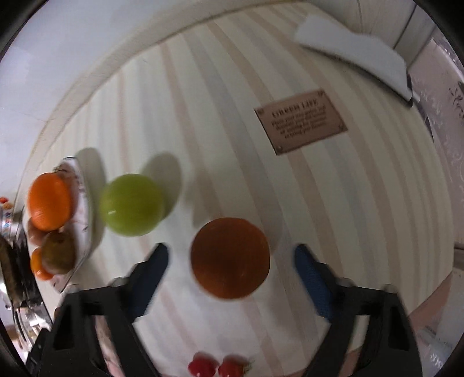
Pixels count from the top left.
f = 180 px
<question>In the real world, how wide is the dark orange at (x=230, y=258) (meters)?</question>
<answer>0.048</answer>
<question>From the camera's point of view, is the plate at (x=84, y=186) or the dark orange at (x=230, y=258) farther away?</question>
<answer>plate</answer>
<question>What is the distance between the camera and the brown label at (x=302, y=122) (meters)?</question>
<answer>0.138</answer>
